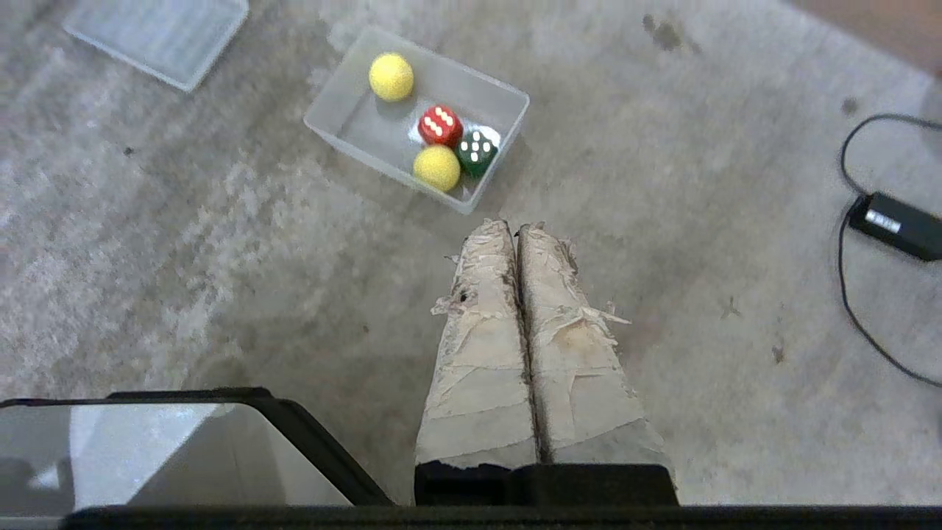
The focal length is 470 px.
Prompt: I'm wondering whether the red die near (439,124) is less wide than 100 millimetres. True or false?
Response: true

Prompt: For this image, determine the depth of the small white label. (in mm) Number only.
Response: 621

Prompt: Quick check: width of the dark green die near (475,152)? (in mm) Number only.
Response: 50

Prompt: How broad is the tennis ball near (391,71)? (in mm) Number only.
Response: 65

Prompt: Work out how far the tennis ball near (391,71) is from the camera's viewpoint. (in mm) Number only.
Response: 677

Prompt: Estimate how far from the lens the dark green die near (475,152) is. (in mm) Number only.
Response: 647

